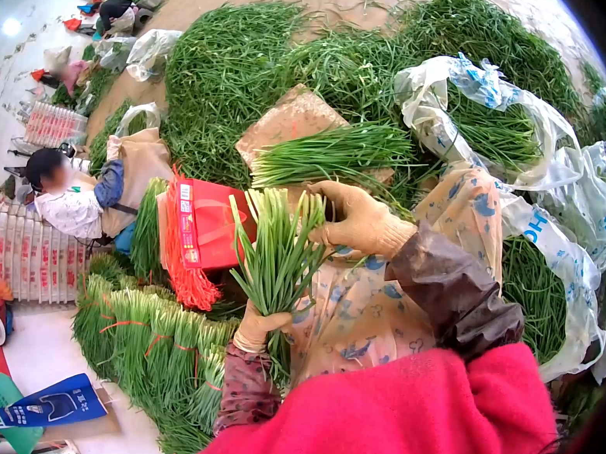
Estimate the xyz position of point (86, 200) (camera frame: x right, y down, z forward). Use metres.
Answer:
(-0.946, -0.128, 0.722)

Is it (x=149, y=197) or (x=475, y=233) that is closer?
(x=475, y=233)

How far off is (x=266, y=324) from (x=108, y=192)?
0.955m

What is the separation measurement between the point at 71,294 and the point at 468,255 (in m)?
2.267

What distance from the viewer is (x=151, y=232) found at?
848 millimetres

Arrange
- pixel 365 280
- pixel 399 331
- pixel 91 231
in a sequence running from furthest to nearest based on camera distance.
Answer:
pixel 91 231, pixel 365 280, pixel 399 331

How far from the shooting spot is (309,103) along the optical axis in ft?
2.215

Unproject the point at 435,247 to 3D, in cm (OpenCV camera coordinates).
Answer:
(15.8, 2.3, 25.0)

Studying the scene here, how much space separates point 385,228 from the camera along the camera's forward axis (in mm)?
264

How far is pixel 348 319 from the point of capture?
1.372 ft

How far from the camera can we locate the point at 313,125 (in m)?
0.675

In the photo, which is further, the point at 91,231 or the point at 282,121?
the point at 91,231

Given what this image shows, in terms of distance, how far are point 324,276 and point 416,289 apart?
0.289 metres

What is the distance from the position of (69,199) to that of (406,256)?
1211 millimetres

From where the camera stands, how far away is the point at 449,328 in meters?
0.245

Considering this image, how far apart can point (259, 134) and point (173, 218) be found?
1.284 feet

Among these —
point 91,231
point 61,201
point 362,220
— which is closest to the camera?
point 362,220

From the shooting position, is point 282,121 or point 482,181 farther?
point 282,121

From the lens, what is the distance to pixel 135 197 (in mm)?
965

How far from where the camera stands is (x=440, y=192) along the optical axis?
0.457 metres

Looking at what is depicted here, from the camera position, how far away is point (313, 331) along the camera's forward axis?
1.480 feet

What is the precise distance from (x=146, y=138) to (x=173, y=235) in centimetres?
85.1

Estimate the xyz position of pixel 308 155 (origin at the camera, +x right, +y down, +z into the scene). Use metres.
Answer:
(0.017, -0.193, 0.629)
